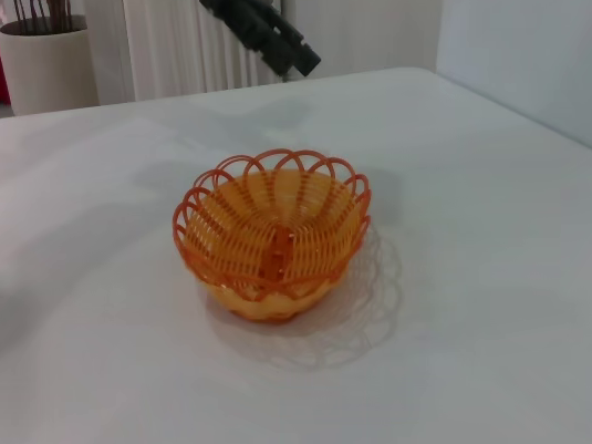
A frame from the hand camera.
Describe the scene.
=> An orange woven basket with a looped rim sits on a white tabletop, with a small reddish-orange object inside it. A dark gripper-like part reaches in from the top edge. A pale pot holding dark stems stands in the background at the upper left.
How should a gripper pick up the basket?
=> Grasp one side of the rim gently and keep the basket level so nothing inside tips out.
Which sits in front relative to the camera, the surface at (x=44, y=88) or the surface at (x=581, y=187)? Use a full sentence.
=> The nearer to the camera, of the surface at (x=44, y=88) and the surface at (x=581, y=187), is the surface at (x=581, y=187).
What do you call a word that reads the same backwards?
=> A palindrome
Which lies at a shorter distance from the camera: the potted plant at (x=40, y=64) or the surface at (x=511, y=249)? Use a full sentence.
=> Of the potted plant at (x=40, y=64) and the surface at (x=511, y=249), nearest the camera position is the surface at (x=511, y=249).
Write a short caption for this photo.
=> A woven orange basket rests on a plain white table.
